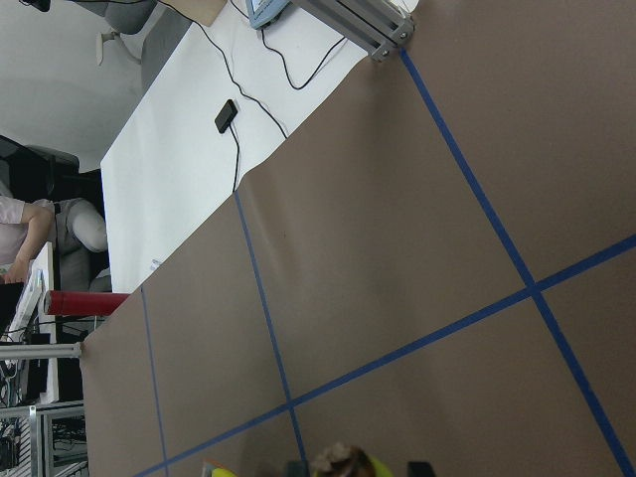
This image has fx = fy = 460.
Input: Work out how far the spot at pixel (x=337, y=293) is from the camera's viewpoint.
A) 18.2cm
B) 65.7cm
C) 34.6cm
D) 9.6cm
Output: B) 65.7cm
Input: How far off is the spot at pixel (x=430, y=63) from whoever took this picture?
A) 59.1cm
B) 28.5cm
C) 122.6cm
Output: A) 59.1cm
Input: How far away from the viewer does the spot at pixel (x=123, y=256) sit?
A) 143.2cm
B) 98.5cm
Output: A) 143.2cm
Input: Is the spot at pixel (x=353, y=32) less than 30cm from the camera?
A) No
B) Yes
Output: A) No
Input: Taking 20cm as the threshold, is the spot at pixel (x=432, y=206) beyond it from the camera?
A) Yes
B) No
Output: A) Yes
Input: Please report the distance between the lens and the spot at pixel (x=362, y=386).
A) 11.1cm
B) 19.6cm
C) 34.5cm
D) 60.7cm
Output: D) 60.7cm
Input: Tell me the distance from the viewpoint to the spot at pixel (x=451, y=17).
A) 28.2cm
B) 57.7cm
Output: B) 57.7cm
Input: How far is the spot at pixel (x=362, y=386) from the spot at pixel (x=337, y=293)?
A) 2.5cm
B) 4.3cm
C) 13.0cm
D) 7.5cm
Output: C) 13.0cm
